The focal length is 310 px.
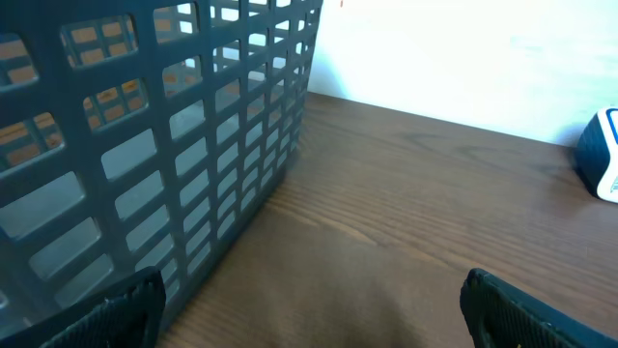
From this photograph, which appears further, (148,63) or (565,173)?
(565,173)

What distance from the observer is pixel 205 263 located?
0.809 feet

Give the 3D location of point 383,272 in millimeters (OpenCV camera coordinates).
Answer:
(69, 92, 296)

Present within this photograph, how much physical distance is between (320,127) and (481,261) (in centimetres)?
31.4

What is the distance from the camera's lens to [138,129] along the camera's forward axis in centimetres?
13.0

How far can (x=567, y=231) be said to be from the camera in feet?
1.184

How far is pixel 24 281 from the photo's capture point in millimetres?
105

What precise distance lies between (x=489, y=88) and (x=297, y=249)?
44.2 cm

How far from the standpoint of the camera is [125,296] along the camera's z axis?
3.15 inches

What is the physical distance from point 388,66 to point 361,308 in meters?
0.447

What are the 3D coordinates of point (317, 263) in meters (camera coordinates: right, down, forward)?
(0.006, 0.084, 0.299)

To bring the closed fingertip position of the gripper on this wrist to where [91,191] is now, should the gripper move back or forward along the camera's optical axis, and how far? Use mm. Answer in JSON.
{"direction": "forward", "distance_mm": 23}

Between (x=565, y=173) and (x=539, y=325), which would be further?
(x=565, y=173)

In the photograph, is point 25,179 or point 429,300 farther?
point 429,300

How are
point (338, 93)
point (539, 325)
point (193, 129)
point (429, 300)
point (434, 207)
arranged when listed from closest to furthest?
point (539, 325) < point (193, 129) < point (429, 300) < point (434, 207) < point (338, 93)

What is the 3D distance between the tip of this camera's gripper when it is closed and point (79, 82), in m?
0.097

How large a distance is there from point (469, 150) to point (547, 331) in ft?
1.605

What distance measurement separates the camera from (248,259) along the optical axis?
29.7 cm

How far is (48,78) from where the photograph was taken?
0.299 feet

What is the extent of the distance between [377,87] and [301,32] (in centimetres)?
36.1

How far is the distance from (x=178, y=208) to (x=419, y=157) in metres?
0.382

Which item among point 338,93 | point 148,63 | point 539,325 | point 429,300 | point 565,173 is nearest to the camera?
point 539,325

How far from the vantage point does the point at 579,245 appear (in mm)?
345

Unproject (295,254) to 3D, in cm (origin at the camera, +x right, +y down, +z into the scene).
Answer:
(-1.5, 7.8, 30.6)

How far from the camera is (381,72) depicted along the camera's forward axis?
581 mm

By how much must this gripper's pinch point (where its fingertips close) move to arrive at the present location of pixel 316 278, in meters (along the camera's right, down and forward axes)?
(0.005, 0.061, 0.190)

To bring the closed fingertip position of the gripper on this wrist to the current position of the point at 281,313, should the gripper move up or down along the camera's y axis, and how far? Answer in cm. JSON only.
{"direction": "down", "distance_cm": 8.0}
